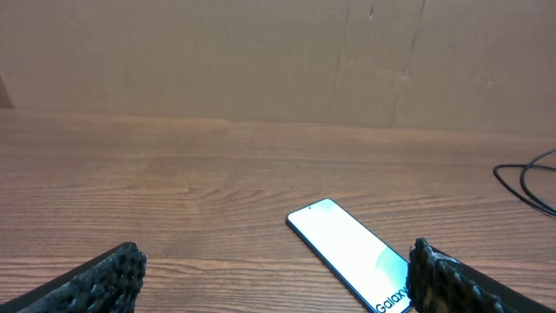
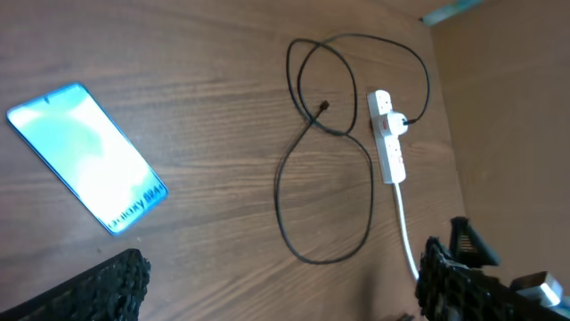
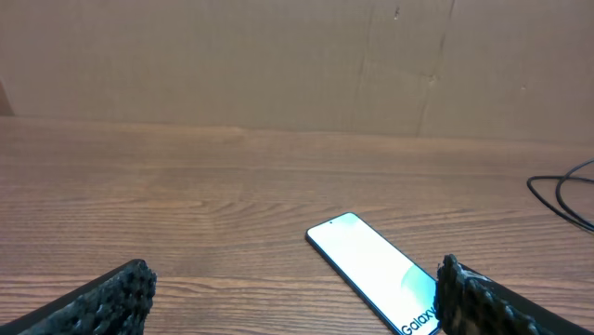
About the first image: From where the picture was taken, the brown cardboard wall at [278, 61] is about 0.569m away.
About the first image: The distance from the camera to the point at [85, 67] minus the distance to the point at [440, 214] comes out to 0.168m.
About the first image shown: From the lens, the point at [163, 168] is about 0.437m away.
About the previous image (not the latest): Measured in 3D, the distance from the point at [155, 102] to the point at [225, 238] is 0.202m.
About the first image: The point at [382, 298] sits 0.264m from the camera.
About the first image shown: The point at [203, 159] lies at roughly 0.468m from the camera.
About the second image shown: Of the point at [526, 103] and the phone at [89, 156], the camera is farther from the point at [526, 103].
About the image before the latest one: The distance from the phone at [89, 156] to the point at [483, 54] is 0.981m.
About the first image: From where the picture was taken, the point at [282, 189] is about 0.412m away.
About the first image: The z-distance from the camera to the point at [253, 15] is 0.525m.
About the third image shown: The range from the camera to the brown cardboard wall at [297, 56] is 0.561m.
